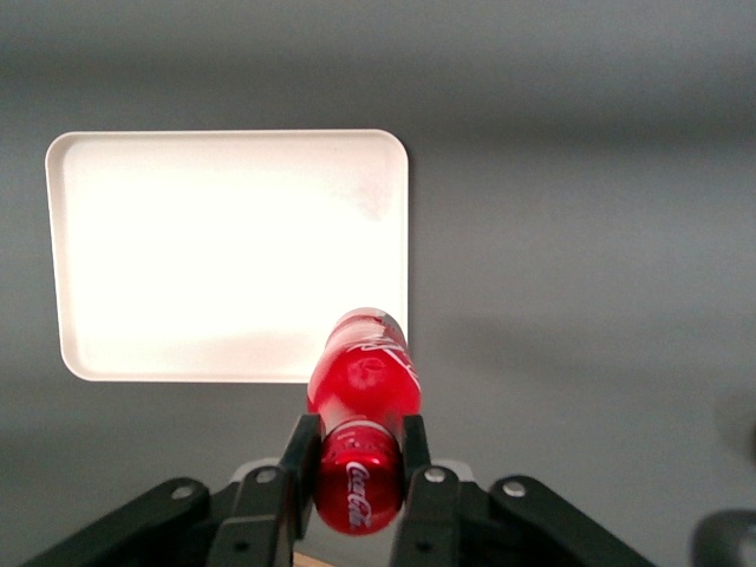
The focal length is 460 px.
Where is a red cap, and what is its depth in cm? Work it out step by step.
Pixel: (358, 489)
Opposite edges: (358, 421), (358, 534)
Size in the image = 534 - 421 = 113 px
Real size ≈ 3.2 cm
Depth = focal length × real size / size in the image = 460 × 3.2 / 113 = 13.0 cm
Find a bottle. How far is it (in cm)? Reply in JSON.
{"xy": [363, 389], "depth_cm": 17.5}
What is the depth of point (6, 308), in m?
0.496
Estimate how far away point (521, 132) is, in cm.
47.1
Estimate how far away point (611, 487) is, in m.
0.516
